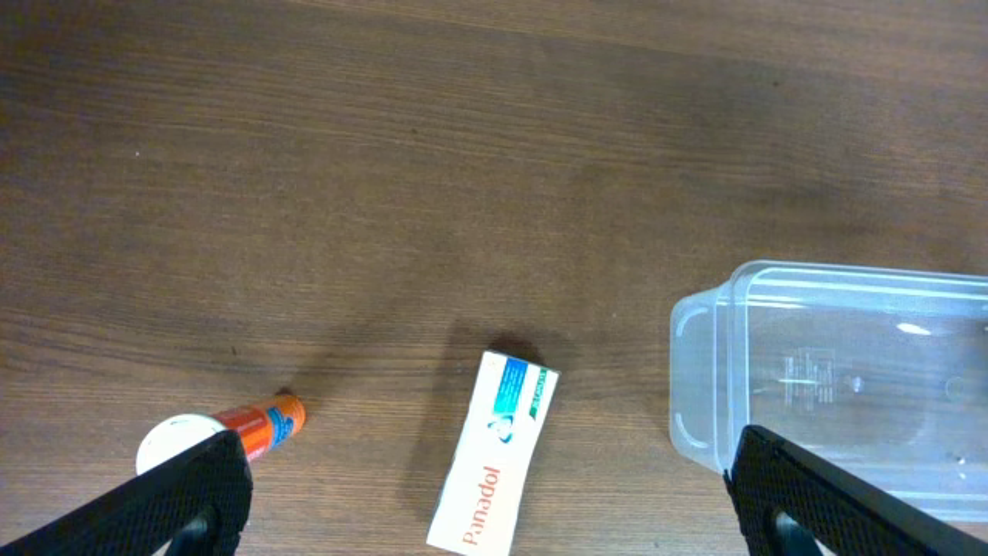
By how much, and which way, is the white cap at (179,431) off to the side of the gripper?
left: 0.121 m

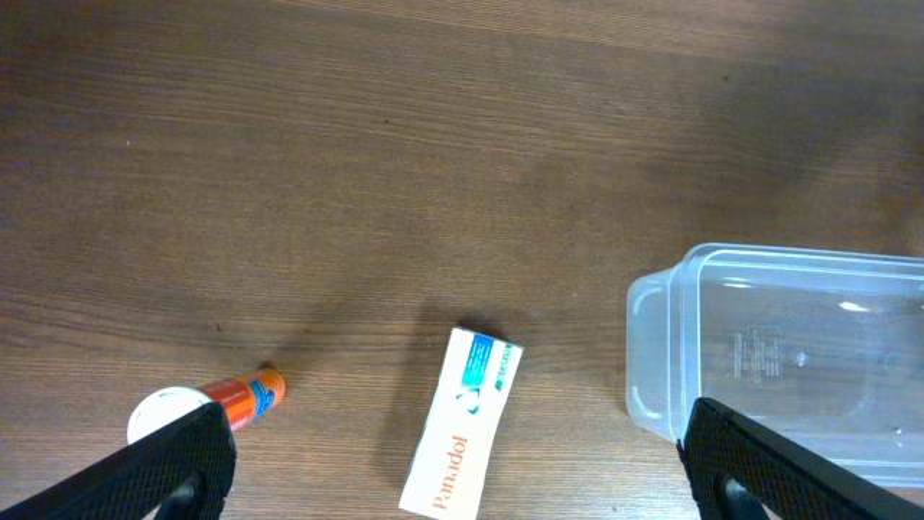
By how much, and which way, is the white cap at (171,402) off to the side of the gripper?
left: 0.120 m

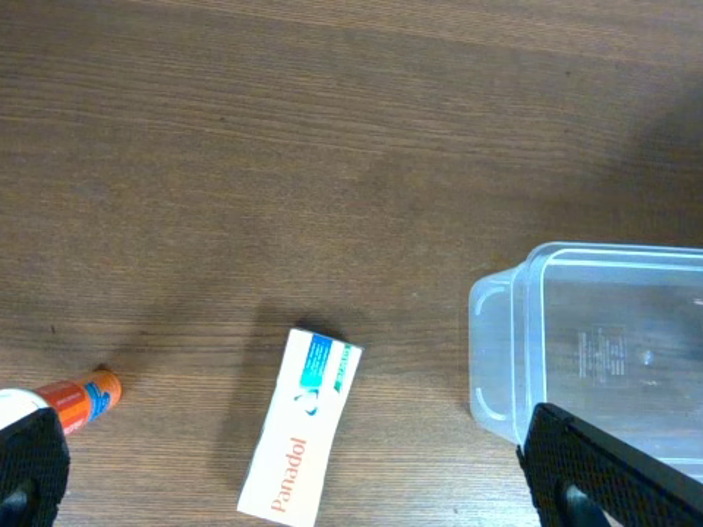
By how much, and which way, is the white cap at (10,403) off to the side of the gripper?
left: 0.117 m

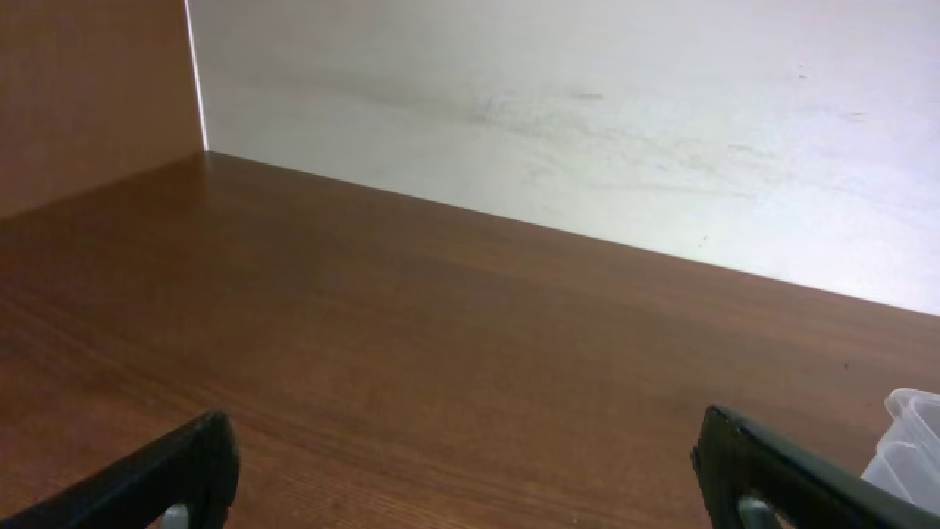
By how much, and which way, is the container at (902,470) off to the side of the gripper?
right: 0.219 m

